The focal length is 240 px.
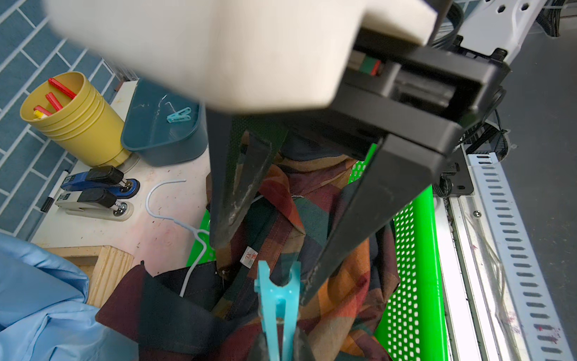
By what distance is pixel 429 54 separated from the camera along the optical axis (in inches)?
2.94

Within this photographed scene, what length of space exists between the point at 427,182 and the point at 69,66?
0.801 metres

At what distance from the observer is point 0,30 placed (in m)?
0.456

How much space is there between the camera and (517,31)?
0.282 metres

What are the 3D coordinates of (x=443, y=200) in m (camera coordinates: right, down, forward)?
(0.239, 0.031, 0.374)

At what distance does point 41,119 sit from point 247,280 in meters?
0.405

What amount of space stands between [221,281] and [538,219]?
0.433 m

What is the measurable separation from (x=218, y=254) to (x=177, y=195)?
0.223 meters

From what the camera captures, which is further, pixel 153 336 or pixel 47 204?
pixel 47 204

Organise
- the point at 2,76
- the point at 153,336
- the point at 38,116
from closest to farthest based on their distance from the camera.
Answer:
the point at 153,336, the point at 38,116, the point at 2,76

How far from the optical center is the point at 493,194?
1.199 ft

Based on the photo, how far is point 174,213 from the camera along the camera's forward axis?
0.418 metres

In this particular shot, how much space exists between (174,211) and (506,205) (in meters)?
0.528

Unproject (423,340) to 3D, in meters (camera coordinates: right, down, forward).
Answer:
(0.121, 0.135, 0.208)

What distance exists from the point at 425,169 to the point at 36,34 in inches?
30.83

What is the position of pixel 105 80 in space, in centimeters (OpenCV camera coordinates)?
(-51.0, -25.9, 66.6)

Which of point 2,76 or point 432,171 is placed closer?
point 432,171

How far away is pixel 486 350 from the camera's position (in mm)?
272

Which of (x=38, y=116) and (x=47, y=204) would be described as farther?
(x=47, y=204)

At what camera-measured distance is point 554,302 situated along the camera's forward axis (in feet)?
0.942

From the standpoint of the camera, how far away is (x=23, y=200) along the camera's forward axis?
18.27 inches

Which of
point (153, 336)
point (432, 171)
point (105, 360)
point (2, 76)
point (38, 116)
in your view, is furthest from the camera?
point (2, 76)

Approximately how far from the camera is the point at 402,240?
10.68 inches
